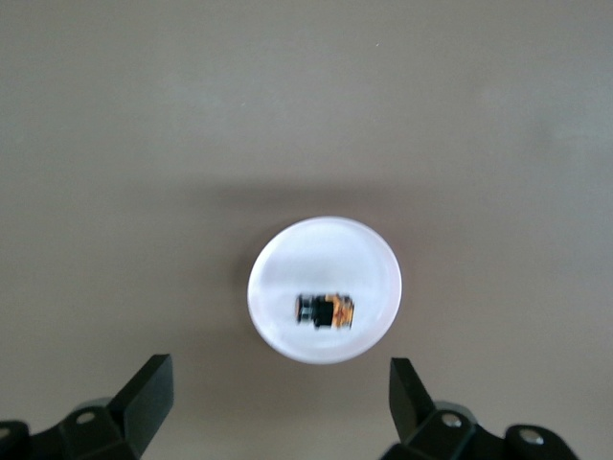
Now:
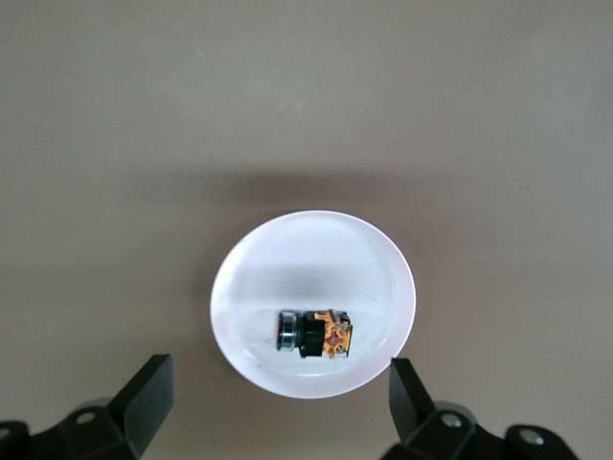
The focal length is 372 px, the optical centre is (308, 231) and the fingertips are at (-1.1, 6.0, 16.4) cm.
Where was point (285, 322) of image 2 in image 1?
[303, 302]
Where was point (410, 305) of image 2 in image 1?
[397, 290]
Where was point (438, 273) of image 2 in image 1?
[419, 266]
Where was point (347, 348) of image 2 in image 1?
[350, 322]
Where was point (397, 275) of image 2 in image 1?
[387, 268]
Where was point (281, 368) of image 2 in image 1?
[300, 339]
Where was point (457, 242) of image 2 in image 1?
[434, 242]
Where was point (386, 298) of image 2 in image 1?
[379, 285]
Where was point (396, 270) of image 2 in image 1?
[386, 264]
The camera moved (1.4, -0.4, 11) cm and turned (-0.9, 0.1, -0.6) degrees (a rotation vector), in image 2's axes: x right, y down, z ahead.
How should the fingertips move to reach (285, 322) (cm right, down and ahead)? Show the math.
Same point in image 1: (303, 302)
Lens distortion: small
With the camera's turn undone = (303, 302) rotated by (0.9, -0.1, 0.6) degrees = (302, 296)
Shift in y = 296 - 322 = -26 px
Pixels from centre = 296 - 231 = 65 px
Depth = (focal length × move down - pixels from centre × move ahead) / shift = (372 × (-0.4) - 65 × 11) / (-26) = (-148.8 - 715) / (-26) = -863.8 / (-26) = 33.2 cm
Right of the camera = (x - centre x) × depth / focal length = (285 - 308) × 33.2 / 372 = -2.1 cm
Down from the camera = (y - centre y) × depth / focal length = (322 - 231) × 33.2 / 372 = 8.1 cm
Offset = (right, down, depth) - fingertips = (-2.1, 8.1, 33.2) - (-1.1, 6.0, 16.4) = (-1.0, 2.1, 16.8) cm
Between the fingers? no
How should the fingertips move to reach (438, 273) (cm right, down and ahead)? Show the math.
Same point in image 1: (419, 266)
Lens distortion: small
With the camera's turn undone = (419, 266) rotated by (0.9, -0.1, 0.6) degrees = (418, 261)
Shift in x = 418 - 438 = -20 px
Pixels from centre = 418 - 308 = 110 px
Depth = (focal length × move right - pixels from centre × move ahead) / shift = (372 × 1.4 - 110 × 11) / (-20) = (520.8 - 1210) / (-20) = -689.2 / (-20) = 34.5 cm
Right of the camera = (x - centre x) × depth / focal length = (438 - 308) × 34.5 / 372 = 12.1 cm
Down from the camera = (y - centre y) × depth / focal length = (273 - 231) × 34.5 / 372 = 3.9 cm
Offset = (right, down, depth) - fingertips = (12.1, 3.9, 34.5) - (-1.1, 6.0, 16.4) = (13.2, -2.1, 18.1) cm
Between the fingers? no
